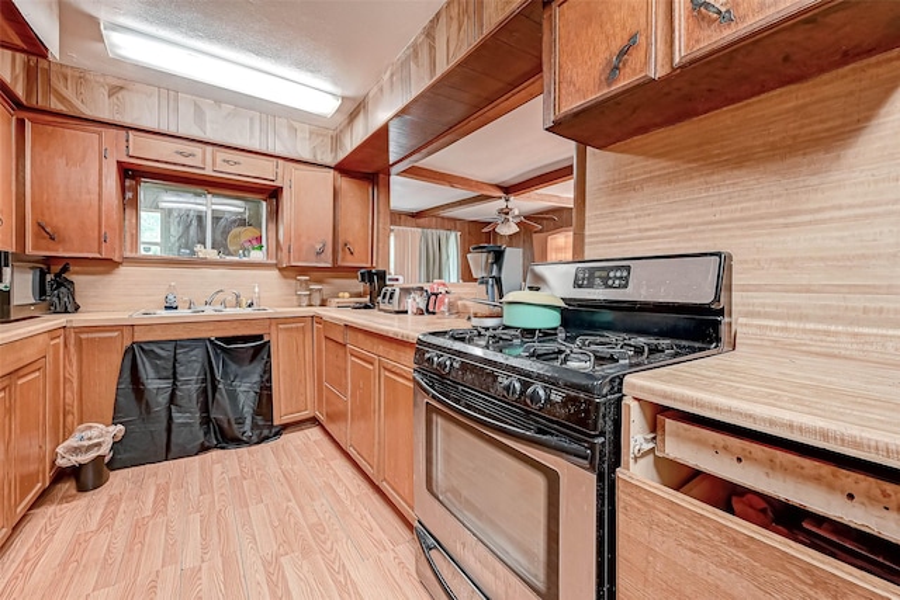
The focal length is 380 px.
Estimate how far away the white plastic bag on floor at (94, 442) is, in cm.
199.9
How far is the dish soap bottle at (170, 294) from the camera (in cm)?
272.5
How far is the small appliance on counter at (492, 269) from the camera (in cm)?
192.9
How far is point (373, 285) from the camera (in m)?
3.152
